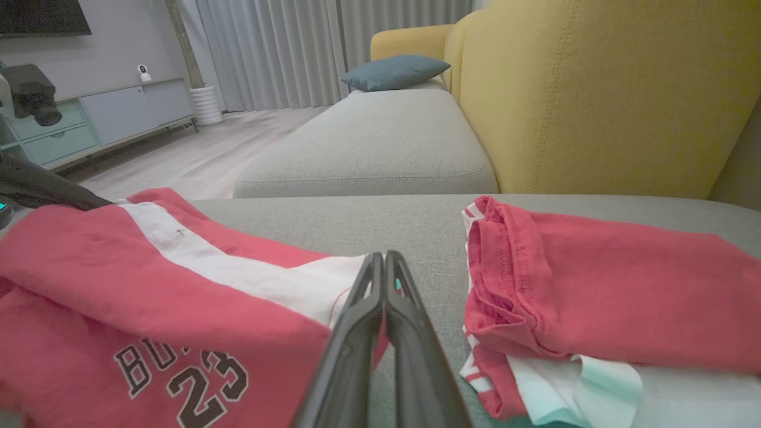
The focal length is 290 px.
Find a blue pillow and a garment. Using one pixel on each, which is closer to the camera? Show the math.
Blue pillow: pixel (397, 72), depth: about 149.3 cm
Garment: pixel (170, 312), depth: about 12.4 cm
Comparison: 12.4 < 149.3
Answer: garment
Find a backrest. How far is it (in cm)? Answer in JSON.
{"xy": [611, 85], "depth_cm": 37.7}
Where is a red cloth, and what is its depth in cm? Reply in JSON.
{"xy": [622, 292], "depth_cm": 16.2}
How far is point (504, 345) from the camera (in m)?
0.149
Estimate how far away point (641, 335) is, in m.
0.143
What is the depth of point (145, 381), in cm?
13.5
